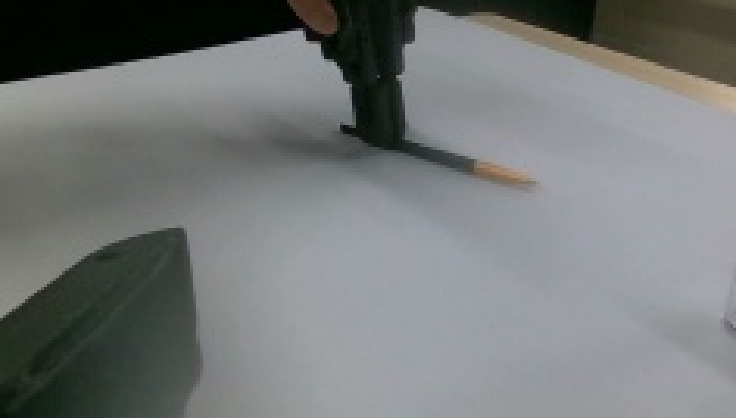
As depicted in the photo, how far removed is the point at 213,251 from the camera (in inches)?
13.49

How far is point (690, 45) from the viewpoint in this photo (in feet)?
5.39

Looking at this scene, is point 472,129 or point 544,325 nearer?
point 544,325

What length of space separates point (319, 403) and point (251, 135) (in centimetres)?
24.7

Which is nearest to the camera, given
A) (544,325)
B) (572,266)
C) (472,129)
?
(544,325)

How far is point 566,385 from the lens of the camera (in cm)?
24.3

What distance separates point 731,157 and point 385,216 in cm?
21.7

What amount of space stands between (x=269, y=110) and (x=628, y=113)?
0.832 feet

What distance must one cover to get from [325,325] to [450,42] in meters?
0.40

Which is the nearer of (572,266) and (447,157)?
(572,266)

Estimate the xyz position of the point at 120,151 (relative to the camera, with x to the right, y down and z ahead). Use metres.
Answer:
(-0.154, -0.037, 0.449)

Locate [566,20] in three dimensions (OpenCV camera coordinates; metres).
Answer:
(0.431, -0.410, 1.425)

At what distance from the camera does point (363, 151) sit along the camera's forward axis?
1.405ft

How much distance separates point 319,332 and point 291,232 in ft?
0.27

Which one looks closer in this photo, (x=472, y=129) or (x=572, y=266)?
(x=572, y=266)

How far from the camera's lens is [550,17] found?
4.569 ft

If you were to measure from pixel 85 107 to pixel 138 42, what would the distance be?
1.496ft

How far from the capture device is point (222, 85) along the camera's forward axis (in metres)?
0.55

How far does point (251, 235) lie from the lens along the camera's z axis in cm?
35.1

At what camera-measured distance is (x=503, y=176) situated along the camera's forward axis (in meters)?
0.38

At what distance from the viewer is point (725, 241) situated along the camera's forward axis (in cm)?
31.4

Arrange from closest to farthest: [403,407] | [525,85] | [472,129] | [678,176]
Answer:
[403,407]
[678,176]
[472,129]
[525,85]

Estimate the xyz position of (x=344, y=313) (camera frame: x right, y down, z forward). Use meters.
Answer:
(-0.009, 0.044, 0.291)
